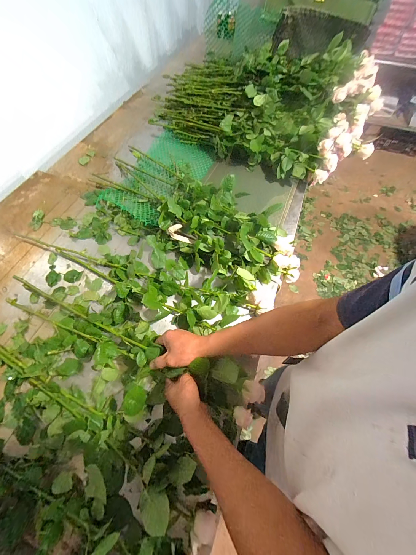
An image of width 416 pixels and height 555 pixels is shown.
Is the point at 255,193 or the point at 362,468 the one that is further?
the point at 255,193

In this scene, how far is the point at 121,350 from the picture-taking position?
0.548 metres

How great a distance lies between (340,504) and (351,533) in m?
0.022

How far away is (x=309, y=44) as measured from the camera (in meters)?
0.791

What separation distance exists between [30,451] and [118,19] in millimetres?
1633

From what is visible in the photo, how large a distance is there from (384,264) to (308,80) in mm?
1244

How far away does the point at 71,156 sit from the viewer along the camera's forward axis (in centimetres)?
89.8

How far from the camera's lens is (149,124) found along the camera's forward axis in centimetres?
101.1

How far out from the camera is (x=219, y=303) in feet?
1.888

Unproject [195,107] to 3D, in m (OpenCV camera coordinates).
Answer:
(-0.054, -0.728, 0.918)

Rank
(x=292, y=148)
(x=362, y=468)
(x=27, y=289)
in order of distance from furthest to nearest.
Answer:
(x=292, y=148) > (x=27, y=289) > (x=362, y=468)

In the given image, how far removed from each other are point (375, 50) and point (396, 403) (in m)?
2.217

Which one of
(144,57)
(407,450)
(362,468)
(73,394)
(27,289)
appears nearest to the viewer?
(407,450)

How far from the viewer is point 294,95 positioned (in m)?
0.773

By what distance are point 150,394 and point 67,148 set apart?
1188 mm

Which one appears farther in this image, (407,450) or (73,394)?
(73,394)

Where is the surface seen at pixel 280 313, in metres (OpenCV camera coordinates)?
(0.132, 0.064, 0.428)

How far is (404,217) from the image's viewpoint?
5.478ft

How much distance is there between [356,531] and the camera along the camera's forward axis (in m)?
0.217

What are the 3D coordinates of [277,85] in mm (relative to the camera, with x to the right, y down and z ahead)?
(260, -723, 807)

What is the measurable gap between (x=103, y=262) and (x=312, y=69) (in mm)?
978

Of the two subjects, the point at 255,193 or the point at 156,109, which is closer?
the point at 255,193

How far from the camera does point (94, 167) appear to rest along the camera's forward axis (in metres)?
0.882
